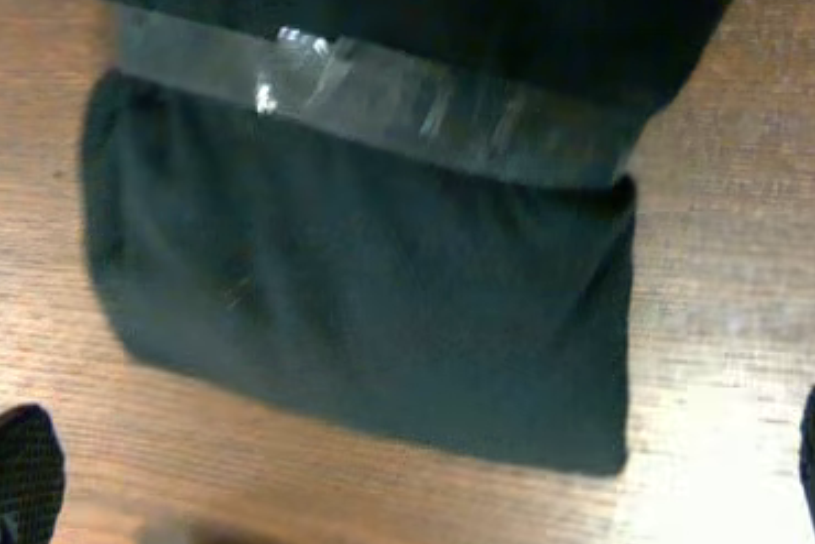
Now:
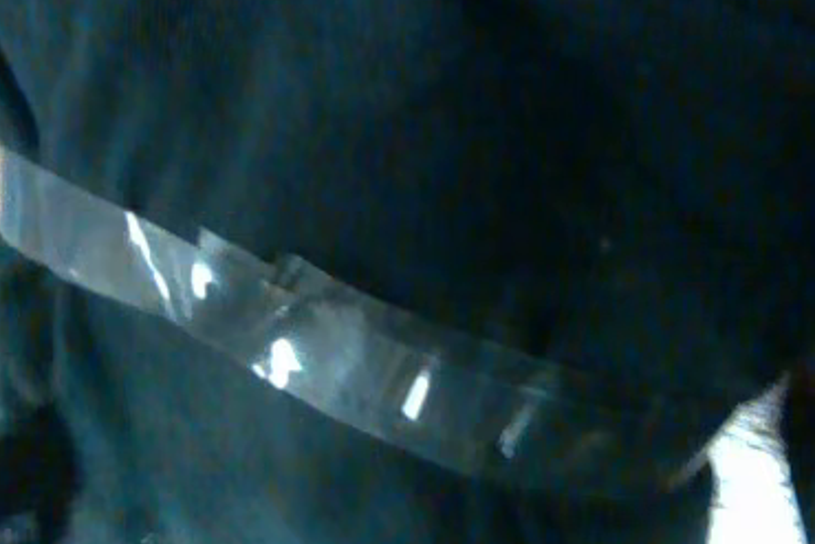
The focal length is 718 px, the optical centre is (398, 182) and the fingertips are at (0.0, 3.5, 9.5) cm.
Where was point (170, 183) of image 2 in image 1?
[256, 2]
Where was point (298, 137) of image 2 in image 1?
out of view
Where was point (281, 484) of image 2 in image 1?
[345, 210]
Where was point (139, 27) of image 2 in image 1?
out of view
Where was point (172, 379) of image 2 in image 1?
[259, 155]
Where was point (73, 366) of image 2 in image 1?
[186, 155]
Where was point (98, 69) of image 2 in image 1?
out of view
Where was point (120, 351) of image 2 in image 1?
[219, 139]
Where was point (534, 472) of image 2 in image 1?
[517, 165]
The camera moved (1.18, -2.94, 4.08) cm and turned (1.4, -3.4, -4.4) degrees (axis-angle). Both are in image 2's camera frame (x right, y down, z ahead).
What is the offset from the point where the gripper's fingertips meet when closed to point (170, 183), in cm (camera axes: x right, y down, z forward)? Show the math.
Same point in image 1: (256, 2)
Lens distortion: small
With the camera's turn undone = (256, 2) rotated by (-1.4, 3.4, 4.4) degrees = (314, 14)
Parallax in y = 14 - 183 = -169 px
Pixels from centre = 14 - 182 = -168 px
Depth = (focal length × move down - pixels from centre × move ahead) / parallax = (718 × (-2.94) - (-168) × 4.08) / (-169) = (-2110.92 - (-685.44)) / (-169) = -1425.48 / (-169) = 8.4 cm
Right of the camera = (x - centre x) × depth / focal length = (170 - 398) × 8.4 / 718 = -2.7 cm
Down from the camera = (y - centre y) × depth / focal length = (183 - 182) × 8.4 / 718 = 0.0 cm
From the fingertips = (right, down, depth) - fingertips = (-2.7, 0.0, 8.4) - (0.0, 3.5, 9.5) = (-2.7, -3.5, -1.1) cm
Between the fingers? no
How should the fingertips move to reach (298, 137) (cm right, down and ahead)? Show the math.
Same point in image 1: out of view, so can't triangulate
Estimated depth ≈ 7.6 cm
Right of the camera = (x - centre x) × depth / focal length = (298 - 398) × 7.6 / 718 = -1.1 cm
Down from the camera = (y - centre y) × depth / focal length = (137 - 182) × 7.6 / 718 = -0.5 cm
From the fingertips = (right, down, depth) - fingertips = (-1.1, -0.5, 7.6) - (0.0, 3.5, 9.5) = (-1.1, -4.0, -1.9) cm
Between the fingers? no
